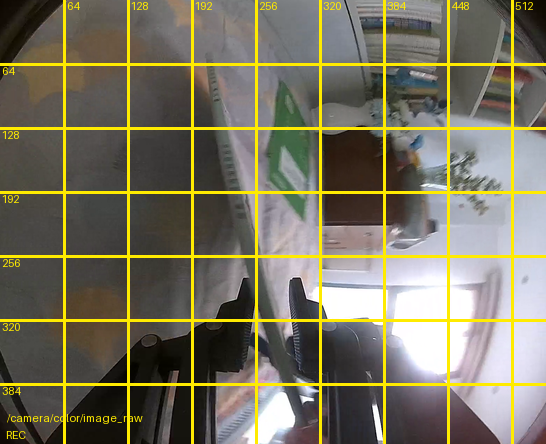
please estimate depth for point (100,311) 0.079 metres from the camera.
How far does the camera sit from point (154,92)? Its depth is about 0.110 metres.
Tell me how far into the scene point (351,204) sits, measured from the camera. 0.602 metres.
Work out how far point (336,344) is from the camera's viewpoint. Its depth is about 0.066 metres.
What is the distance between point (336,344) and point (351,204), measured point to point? Roughly 0.582 metres.
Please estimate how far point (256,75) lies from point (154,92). Looks like 0.184 metres.
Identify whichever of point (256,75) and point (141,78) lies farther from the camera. That would be point (256,75).
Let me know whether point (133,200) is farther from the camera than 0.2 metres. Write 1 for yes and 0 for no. 0
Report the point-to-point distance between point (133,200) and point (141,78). Estimated: 0.083 metres.
